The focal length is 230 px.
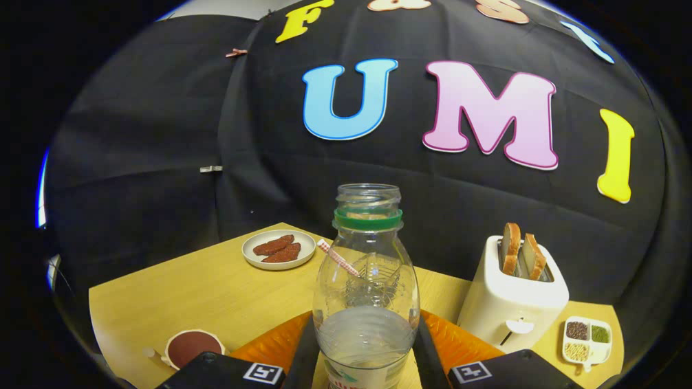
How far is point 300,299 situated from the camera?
377 millimetres

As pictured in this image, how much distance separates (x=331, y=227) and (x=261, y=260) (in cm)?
28.4

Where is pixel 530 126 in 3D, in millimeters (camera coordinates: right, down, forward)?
(416, -207, 373)

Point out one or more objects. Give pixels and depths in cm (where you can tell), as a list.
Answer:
- clear plastic bottle (366,290)
- orange ribbed mat (273,343): 8.6 cm
- red-and-white striped straw (338,257): 9.7 cm
- round brown coaster (192,347)
- wooden table (197,297): 36.0 cm
- white toaster (514,304): 15.7 cm

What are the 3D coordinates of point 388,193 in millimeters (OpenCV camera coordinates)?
(18, -1, 94)

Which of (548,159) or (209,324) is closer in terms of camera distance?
(209,324)

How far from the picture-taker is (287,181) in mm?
810

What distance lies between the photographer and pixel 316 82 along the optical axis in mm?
680

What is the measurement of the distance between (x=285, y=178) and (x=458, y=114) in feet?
2.032

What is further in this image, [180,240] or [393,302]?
[180,240]

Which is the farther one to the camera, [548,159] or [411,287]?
[548,159]

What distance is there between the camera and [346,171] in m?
0.661

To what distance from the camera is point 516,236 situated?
0.220 m

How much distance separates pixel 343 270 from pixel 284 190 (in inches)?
30.37

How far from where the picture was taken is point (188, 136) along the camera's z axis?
0.835m

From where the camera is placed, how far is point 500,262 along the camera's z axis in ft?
0.796

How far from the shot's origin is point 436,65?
0.471 metres
